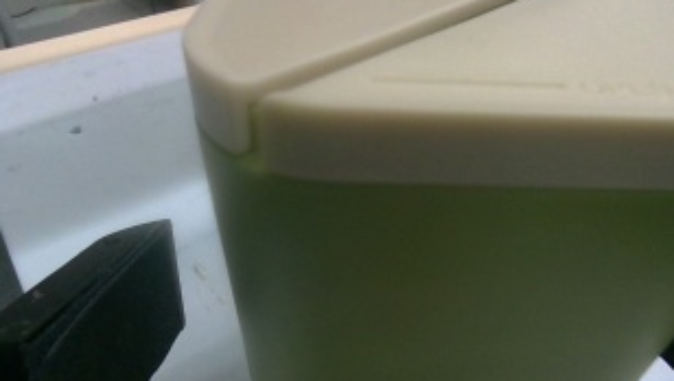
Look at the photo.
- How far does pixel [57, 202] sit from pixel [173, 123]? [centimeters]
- 7.2 centimeters
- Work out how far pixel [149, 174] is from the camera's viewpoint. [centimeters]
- 22.6 centimeters
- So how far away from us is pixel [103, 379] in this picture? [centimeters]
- 6.8 centimeters
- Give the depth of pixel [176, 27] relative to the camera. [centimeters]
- 36.3 centimeters
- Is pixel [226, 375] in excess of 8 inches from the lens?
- no
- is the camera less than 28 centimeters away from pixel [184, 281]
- yes
